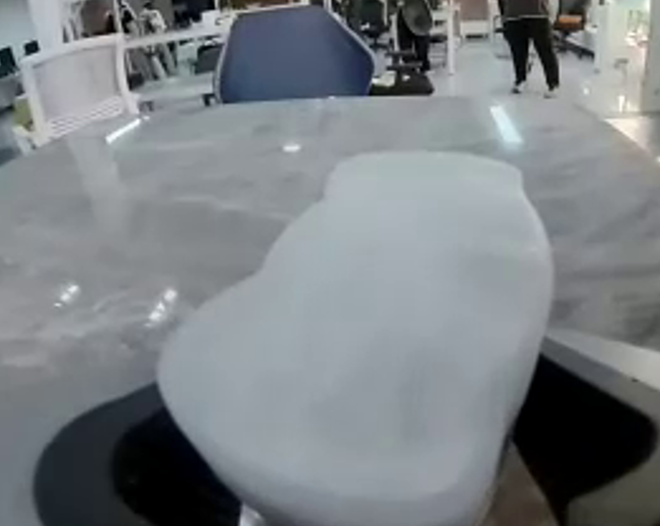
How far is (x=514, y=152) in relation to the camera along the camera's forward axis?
0.253 m

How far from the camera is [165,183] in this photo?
0.950 feet

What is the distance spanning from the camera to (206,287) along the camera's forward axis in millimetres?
190

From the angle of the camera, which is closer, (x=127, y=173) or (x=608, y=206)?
(x=608, y=206)

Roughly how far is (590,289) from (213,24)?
2.911 m

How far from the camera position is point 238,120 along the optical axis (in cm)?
39.3

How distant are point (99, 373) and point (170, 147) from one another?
25.7cm

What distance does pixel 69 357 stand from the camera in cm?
16.2

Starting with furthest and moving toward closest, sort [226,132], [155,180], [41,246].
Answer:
[226,132] > [155,180] > [41,246]

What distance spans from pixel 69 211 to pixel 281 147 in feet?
0.583

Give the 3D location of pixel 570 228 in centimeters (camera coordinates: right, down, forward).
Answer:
(12.5, -1.2, 17.9)

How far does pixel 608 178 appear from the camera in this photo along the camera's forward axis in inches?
8.10

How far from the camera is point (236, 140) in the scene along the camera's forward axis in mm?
344

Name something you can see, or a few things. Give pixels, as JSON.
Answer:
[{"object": "white cotton swab container", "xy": [365, 347]}]

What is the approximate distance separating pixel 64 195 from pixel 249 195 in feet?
0.573

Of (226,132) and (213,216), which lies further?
(226,132)

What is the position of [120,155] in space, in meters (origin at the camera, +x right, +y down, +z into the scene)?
(-0.213, -0.096, 0.355)

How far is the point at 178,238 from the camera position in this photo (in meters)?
0.227
